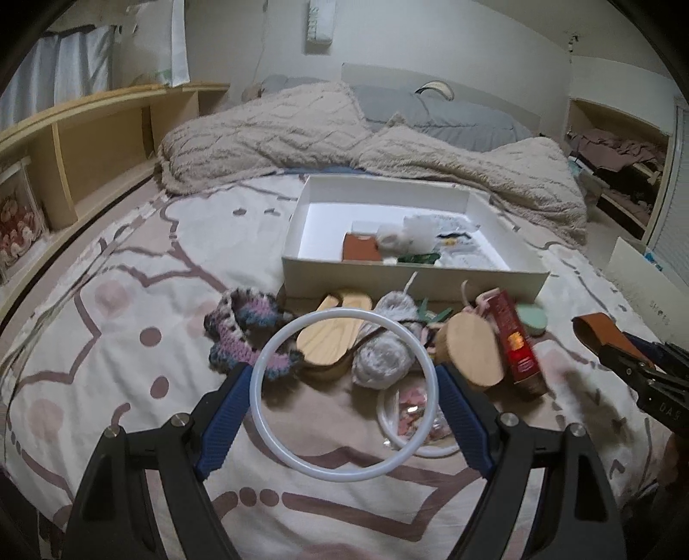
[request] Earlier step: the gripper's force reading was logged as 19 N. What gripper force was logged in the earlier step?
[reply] The logged gripper force was 19 N.
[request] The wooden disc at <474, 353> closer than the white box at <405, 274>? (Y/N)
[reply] Y
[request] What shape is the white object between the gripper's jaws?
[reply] It is a round, hollow ring.
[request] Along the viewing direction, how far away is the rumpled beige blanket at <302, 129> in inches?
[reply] I'd say 25.0 inches.
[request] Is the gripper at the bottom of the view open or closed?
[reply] Open, with its jaws apart
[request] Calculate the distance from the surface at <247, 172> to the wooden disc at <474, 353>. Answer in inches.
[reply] roughly 23.1 inches
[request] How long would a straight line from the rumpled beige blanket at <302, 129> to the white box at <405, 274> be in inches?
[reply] Somewhere around 24.4 inches.
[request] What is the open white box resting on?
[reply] On the bed
